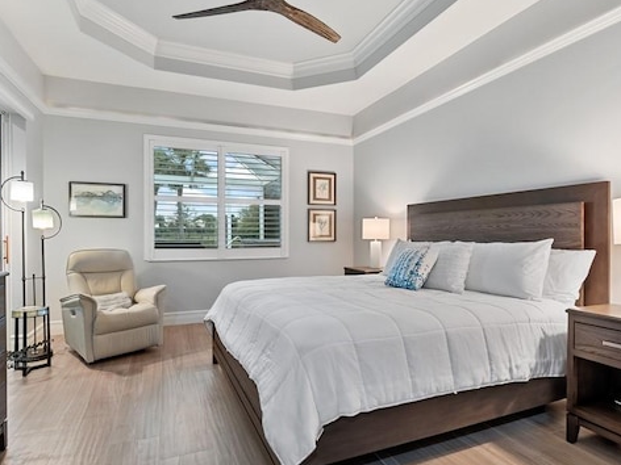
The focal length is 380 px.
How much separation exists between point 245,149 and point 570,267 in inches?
155

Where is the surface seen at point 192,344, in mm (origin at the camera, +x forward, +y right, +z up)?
(3931, -1193, -1149)

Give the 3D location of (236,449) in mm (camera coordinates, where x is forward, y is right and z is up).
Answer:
(1990, -384, -1135)

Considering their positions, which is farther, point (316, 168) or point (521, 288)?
point (316, 168)

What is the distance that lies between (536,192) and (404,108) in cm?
206

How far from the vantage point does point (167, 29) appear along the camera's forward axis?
3780 millimetres

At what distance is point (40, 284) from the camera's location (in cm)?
414

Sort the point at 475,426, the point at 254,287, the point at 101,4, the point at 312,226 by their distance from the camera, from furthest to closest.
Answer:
the point at 312,226 → the point at 101,4 → the point at 254,287 → the point at 475,426

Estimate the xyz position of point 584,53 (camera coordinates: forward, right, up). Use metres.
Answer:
(2.61, 1.89, 1.23)

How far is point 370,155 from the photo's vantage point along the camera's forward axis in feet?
17.4

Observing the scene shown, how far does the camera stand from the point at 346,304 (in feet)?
7.20

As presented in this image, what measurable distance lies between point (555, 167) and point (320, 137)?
3310 millimetres

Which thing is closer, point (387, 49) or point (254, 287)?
point (254, 287)

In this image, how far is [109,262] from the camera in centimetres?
414

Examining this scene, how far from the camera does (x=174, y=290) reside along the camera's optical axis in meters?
4.80

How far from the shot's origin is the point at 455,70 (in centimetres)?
369

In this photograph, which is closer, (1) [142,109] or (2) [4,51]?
(2) [4,51]

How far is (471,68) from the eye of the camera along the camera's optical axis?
11.5 ft

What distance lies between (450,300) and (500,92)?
200 centimetres

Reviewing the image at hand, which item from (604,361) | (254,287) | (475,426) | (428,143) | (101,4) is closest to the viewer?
(604,361)

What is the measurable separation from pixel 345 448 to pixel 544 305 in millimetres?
1535

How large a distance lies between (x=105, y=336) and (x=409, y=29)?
3779mm

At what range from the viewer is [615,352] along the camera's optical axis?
1839 millimetres
